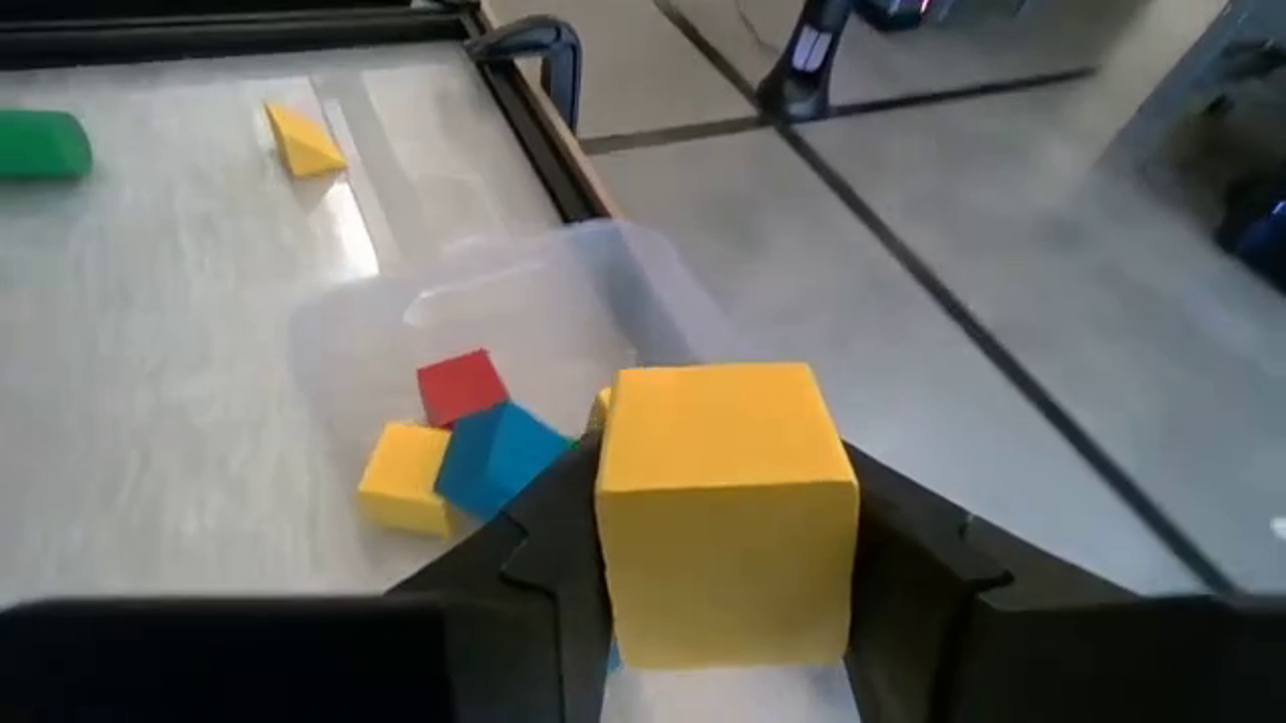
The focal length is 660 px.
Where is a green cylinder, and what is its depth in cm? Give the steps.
Pixel: (41, 147)
Endpoints: (47, 111), (47, 181)
Size in pixels = 181 - 111 = 70 px
Real size ≈ 3.4 cm
Distance = focal length × real size / size in pixels = 660 × 3.4 / 70 = 32.1 cm
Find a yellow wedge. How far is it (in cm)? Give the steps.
Pixel: (302, 137)
Endpoints: (298, 112), (317, 176)
Size in pixels = √((317 - 298)² + (176 - 112)²) = 67 px
Real size ≈ 3.6 cm
Distance = focal length × real size / size in pixels = 660 × 3.6 / 67 = 35.5 cm
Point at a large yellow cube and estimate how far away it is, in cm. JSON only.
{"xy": [726, 472], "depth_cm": 8.0}
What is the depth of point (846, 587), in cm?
8.4
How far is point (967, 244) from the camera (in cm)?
175.5
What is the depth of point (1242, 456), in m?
1.431
